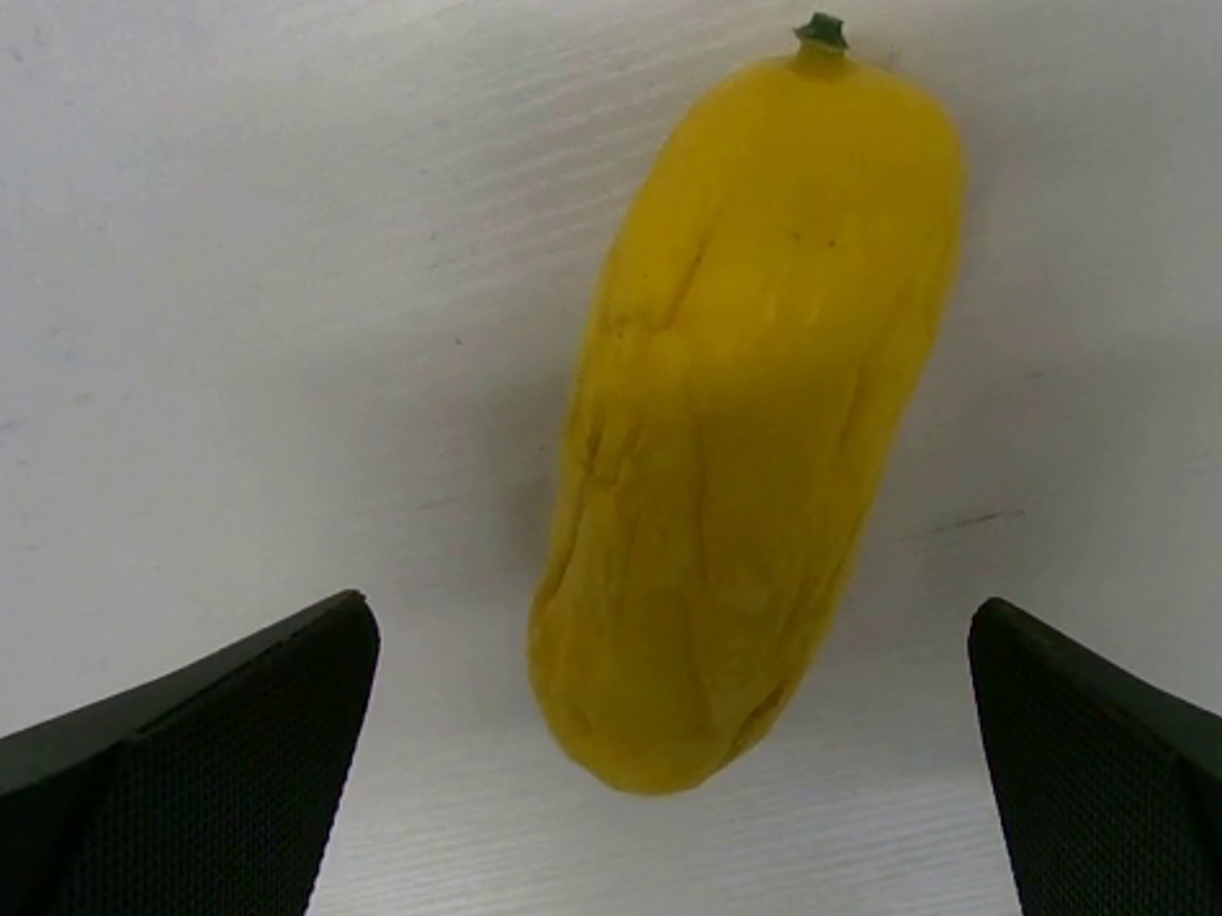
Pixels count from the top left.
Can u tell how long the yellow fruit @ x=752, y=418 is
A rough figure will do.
approx. 114 mm

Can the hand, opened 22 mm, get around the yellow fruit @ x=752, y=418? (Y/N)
N

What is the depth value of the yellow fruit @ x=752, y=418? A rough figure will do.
approx. 124 mm

